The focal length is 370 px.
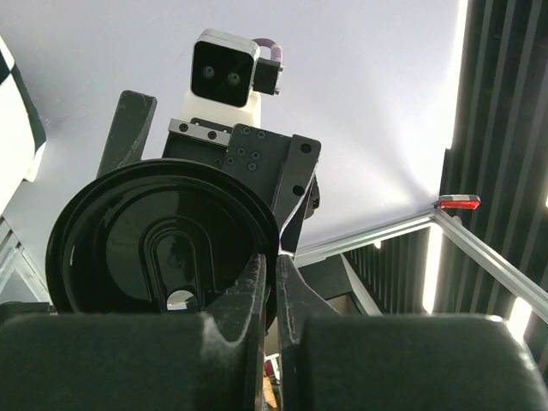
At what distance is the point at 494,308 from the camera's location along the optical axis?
294.7 centimetres

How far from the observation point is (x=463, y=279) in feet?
10.688

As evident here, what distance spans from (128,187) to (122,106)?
0.112 metres

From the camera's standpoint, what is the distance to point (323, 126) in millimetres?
764

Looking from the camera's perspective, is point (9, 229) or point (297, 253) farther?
point (297, 253)

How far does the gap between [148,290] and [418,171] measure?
840 millimetres

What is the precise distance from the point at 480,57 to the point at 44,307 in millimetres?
2605

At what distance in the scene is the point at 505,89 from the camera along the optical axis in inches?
85.18

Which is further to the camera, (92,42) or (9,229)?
(9,229)

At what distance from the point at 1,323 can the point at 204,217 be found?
414mm

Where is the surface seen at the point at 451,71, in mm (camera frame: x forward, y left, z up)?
(764, -373, 281)

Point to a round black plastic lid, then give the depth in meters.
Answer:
[162,244], 0.154 meters

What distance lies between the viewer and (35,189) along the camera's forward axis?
69.2 cm

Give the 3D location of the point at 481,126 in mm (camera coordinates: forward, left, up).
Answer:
(2436, -1391, 530)

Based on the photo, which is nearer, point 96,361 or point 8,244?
point 96,361

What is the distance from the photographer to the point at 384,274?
4.790 metres

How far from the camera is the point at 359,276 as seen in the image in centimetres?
560.1

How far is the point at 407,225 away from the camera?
0.942 m
